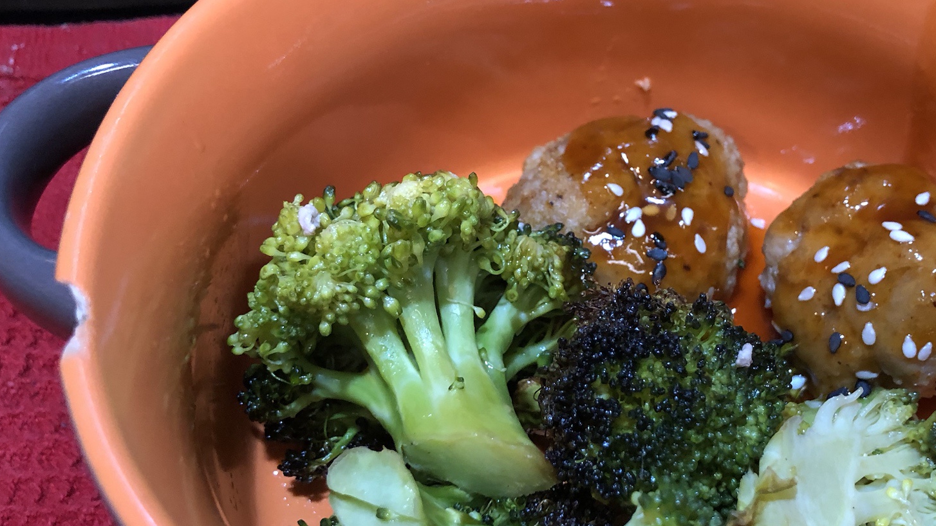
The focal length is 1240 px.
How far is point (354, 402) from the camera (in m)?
0.19
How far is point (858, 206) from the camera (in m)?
0.20
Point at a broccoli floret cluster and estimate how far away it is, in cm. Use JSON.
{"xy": [410, 325], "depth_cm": 17.9}
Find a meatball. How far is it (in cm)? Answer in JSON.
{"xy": [884, 280], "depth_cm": 19.5}
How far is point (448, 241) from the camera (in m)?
0.18
